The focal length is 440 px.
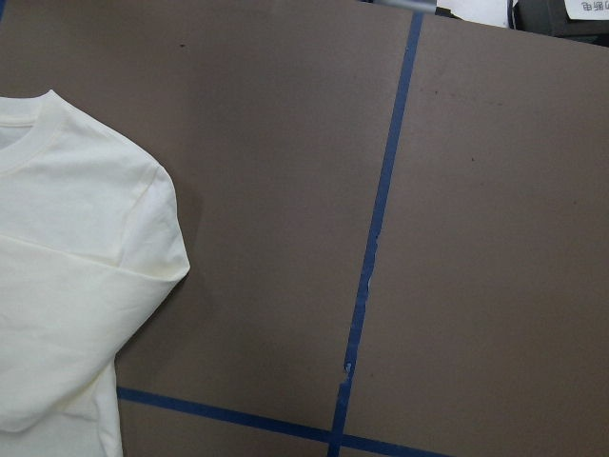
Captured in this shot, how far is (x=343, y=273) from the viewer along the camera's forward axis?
39.2cm

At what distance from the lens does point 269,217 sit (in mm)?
399

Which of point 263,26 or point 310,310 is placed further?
point 263,26

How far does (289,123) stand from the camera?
0.411 meters

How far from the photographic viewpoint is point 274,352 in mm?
383

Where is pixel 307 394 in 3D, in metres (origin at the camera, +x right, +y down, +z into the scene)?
(0.002, 0.144, 0.378)

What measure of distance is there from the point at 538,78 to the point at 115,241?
16.58 inches

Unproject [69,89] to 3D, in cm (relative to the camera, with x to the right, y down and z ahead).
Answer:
(-22.3, -13.1, 41.6)

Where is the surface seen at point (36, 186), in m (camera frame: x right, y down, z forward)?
(-0.247, -0.038, 0.404)

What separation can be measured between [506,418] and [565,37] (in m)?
0.388

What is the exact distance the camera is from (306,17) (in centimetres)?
42.5

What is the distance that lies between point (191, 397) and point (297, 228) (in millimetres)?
172

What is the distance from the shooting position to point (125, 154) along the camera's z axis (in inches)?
15.96

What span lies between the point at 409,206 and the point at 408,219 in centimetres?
1.2

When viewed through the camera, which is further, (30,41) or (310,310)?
(30,41)

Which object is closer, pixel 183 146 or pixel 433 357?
pixel 433 357

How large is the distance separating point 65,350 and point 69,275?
0.214 feet

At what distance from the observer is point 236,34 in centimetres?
42.2

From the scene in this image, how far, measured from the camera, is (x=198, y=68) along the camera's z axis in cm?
41.8

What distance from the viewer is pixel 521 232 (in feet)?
1.299

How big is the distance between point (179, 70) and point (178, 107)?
3.6 centimetres
